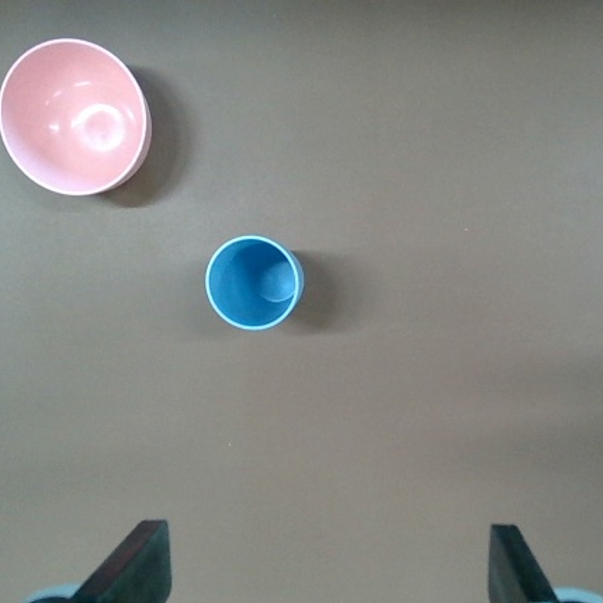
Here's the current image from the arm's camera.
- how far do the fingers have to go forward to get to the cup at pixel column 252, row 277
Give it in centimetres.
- The along-axis distance from the fingertips to the cup at pixel column 252, row 277 works out to 39.9 cm.
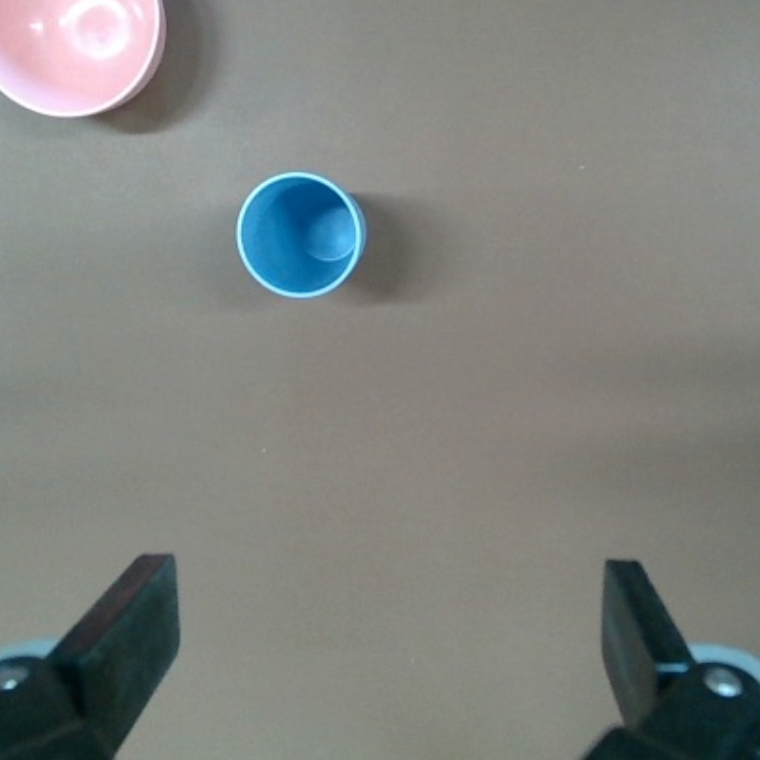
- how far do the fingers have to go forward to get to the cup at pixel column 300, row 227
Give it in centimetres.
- The along-axis distance from the fingertips to the cup at pixel column 300, row 227 works out to 40.3 cm.
